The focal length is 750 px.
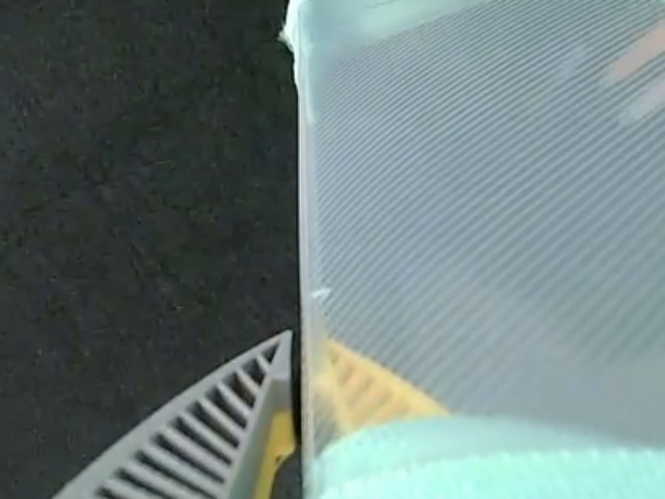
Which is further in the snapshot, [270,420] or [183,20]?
[183,20]

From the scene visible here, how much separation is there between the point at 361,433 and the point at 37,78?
8.52 inches

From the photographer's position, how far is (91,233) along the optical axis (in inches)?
10.80

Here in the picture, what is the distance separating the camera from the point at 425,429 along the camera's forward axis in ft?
0.331

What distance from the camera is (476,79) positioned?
242 millimetres

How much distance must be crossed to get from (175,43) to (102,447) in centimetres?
15.2

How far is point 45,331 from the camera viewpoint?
28.4 cm

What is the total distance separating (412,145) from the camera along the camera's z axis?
0.236 meters

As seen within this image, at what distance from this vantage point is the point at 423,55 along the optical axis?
25.0 centimetres

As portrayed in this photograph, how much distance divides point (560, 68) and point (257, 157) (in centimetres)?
10.4

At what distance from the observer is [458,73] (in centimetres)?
24.5

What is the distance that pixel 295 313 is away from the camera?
26.7 centimetres

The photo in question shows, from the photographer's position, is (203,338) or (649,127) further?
(203,338)

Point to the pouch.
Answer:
(525,178)

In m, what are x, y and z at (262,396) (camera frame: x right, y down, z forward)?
(-0.010, 0.022, 0.112)

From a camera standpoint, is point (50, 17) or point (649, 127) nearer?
point (649, 127)

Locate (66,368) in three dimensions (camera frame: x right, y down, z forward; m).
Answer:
(-0.100, 0.044, 0.285)

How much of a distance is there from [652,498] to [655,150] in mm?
150
